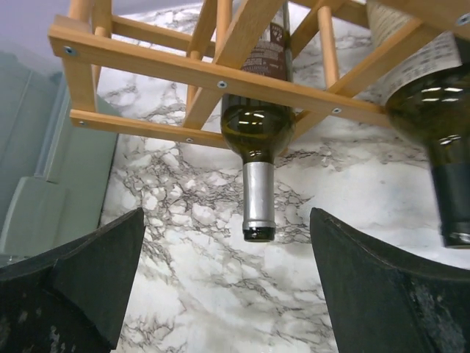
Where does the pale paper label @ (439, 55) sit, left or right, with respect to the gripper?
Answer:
Right.
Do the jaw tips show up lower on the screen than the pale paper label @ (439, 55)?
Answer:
Yes.
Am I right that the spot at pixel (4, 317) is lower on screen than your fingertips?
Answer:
Yes.
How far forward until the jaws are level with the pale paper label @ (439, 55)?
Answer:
11.0 cm.
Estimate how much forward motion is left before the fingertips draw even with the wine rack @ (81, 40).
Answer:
10.0 cm.
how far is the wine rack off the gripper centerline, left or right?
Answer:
9.1 cm to the left.
